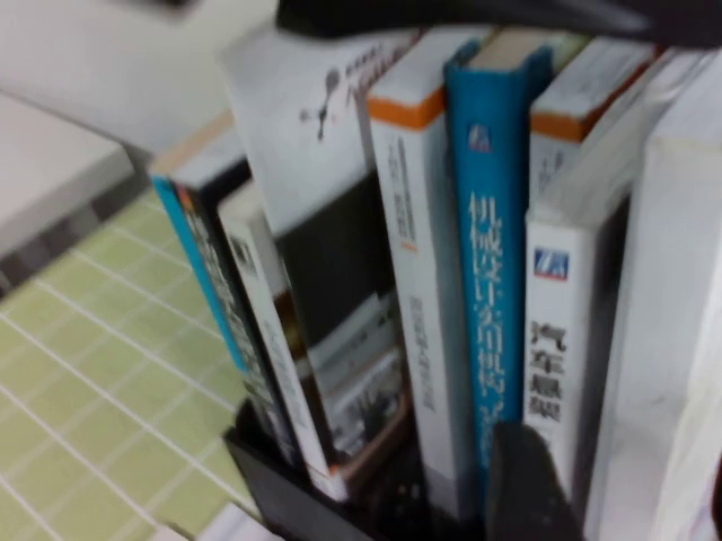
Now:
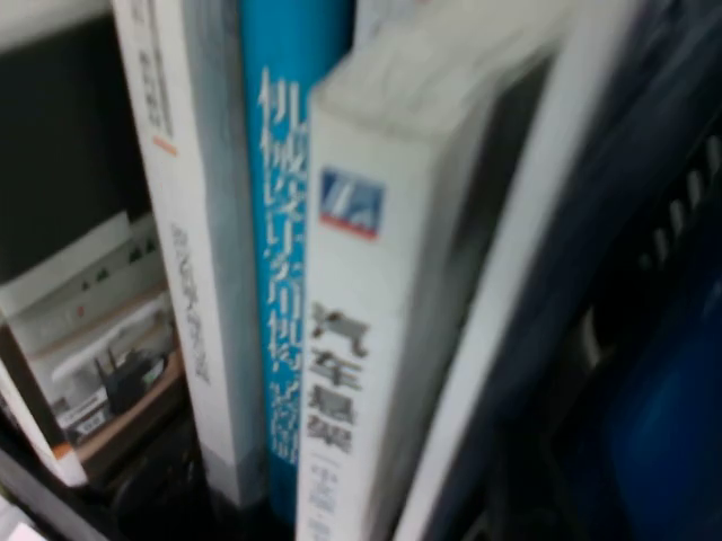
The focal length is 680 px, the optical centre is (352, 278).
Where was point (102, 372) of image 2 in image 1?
[362, 407]
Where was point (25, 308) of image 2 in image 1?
[323, 363]
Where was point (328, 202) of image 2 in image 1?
[539, 265]
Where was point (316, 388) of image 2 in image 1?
[534, 377]
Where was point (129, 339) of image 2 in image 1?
[377, 383]
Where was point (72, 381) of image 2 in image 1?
[345, 414]
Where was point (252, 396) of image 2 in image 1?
[465, 419]
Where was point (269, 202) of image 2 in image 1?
[476, 272]
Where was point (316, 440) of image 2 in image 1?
[536, 415]
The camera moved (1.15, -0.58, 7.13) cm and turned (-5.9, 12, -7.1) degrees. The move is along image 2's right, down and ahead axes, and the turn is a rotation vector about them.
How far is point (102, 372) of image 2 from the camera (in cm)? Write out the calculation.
Match in image 1: (362, 407)
Lens distortion: small
Corrected for the turn = (362, 407) rotated by (5.9, -12, 7.1) degrees = (207, 329)
Parallax in x = 207 - 102 = 105 px
Pixels from centre = 207 - 352 = -145 px
Depth = (focal length * move right - pixels from centre * move ahead) / parallax = (680 * 1.15 - (-145) * 7.13) / 105 = (782 - (-1033.85)) / 105 = 1815.85 / 105 = 17.3 cm
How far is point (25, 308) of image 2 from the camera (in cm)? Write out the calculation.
Match in image 1: (323, 363)
Lens distortion: small
Corrected for the turn = (323, 363) rotated by (5.9, -12, 7.1) degrees = (172, 281)
Parallax in x = 172 - 25 = 147 px
Pixels from centre = 172 - 352 = -180 px
Depth = (focal length * move right - pixels from centre * move ahead) / parallax = (680 * 1.15 - (-180) * 7.13) / 147 = (782 - (-1283.4)) / 147 = 2065.4 / 147 = 14.1 cm
